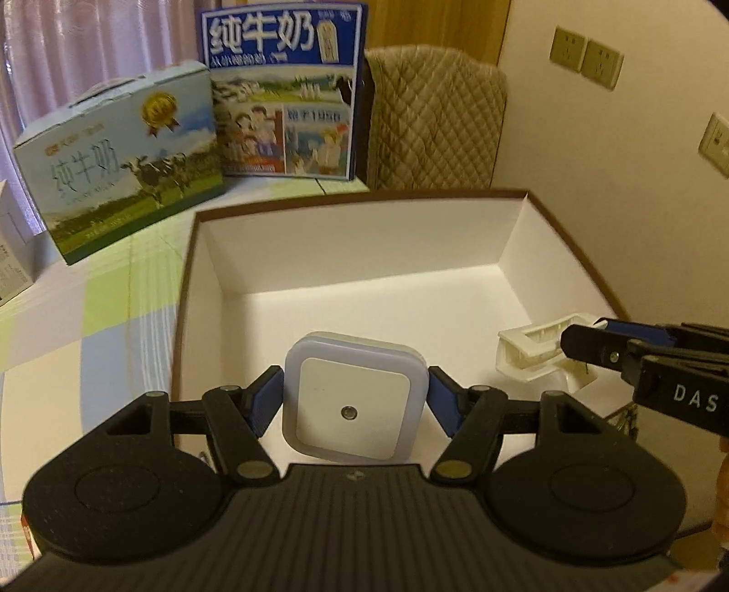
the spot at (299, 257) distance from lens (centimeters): 33.4
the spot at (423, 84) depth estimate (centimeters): 56.2
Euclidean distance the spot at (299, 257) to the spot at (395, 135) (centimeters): 40.1
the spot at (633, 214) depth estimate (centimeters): 52.0
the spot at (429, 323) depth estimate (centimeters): 35.2
